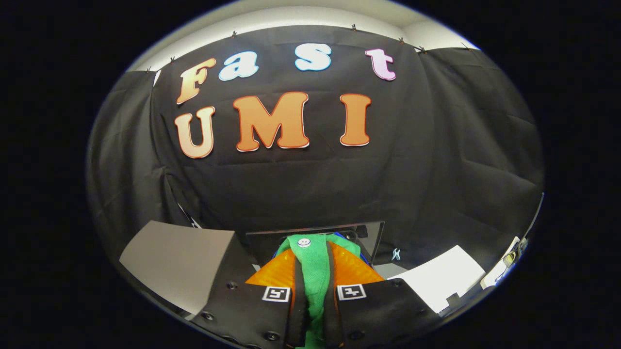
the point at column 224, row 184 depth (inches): 31.4
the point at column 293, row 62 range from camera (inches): 23.3
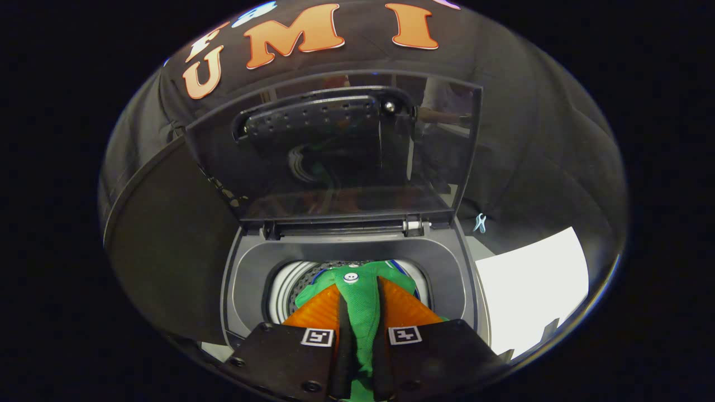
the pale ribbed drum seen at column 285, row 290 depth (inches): 11.4
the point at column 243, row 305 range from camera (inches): 7.7
